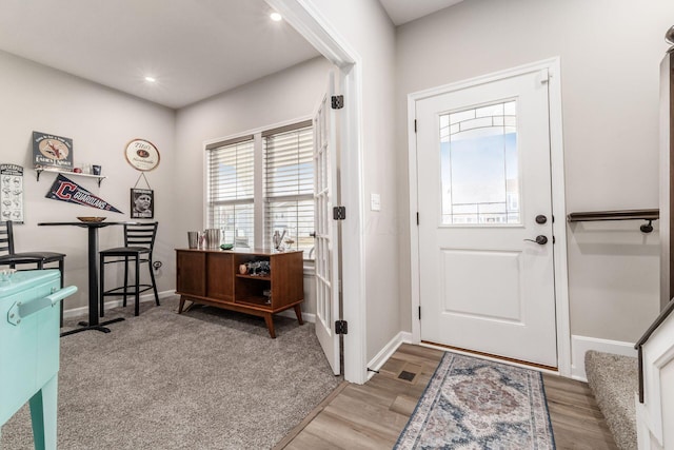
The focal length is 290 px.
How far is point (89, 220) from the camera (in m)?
2.912
